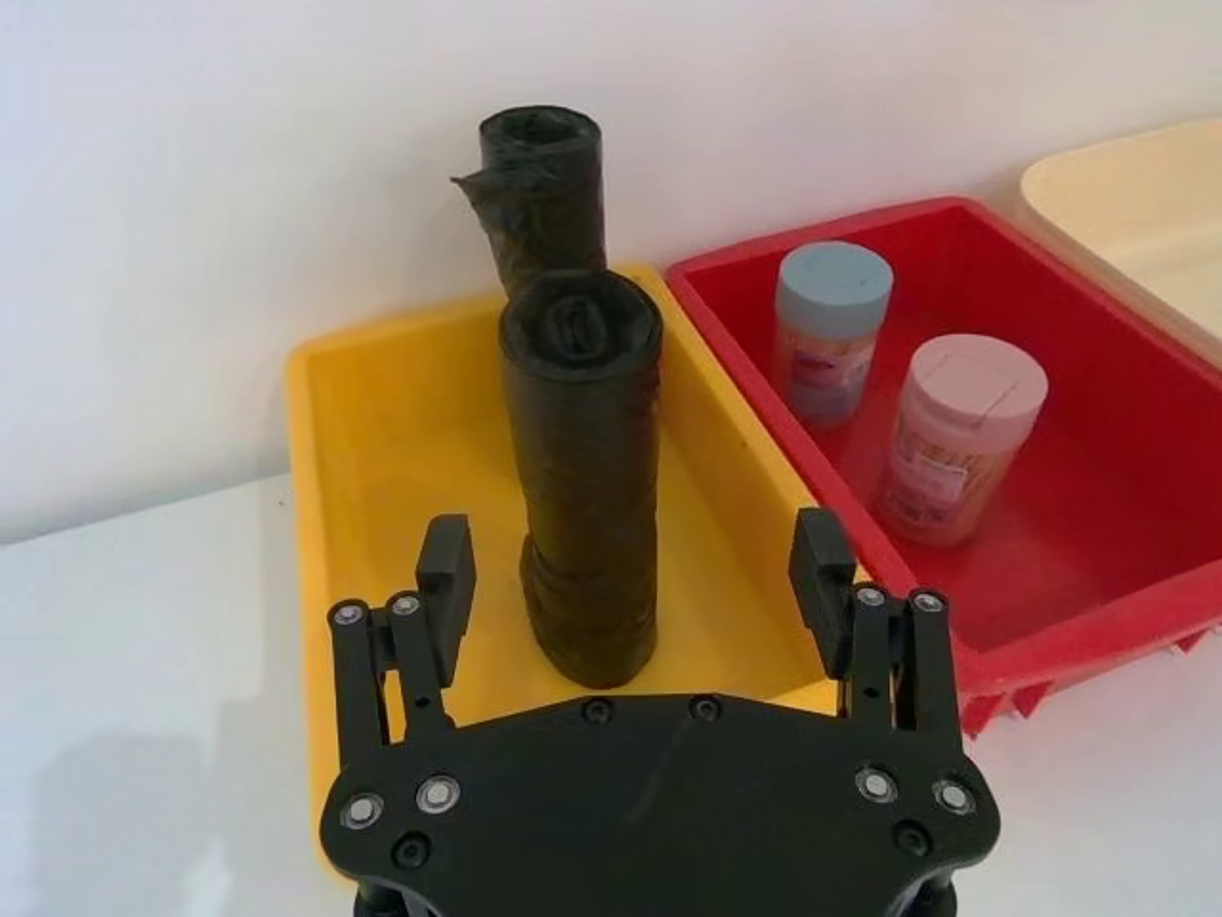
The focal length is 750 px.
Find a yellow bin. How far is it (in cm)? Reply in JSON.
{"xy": [363, 459], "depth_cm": 38.6}
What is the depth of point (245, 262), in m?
0.32
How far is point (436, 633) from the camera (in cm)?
14.8
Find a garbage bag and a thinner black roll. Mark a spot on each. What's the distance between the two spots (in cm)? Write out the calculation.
Garbage bag: pixel (583, 478), depth ~ 20.3 cm
Thinner black roll: pixel (541, 182), depth ~ 26.3 cm
Offset in the image plane ~ 10.4 cm
Depth offset = 26.3 - 20.3 = 6.0 cm
Total distance = sqrt(offset in the image plane**2 + depth offset**2) = sqrt(10.4**2 + 6.0**2) = 12.0 cm
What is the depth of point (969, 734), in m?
0.27
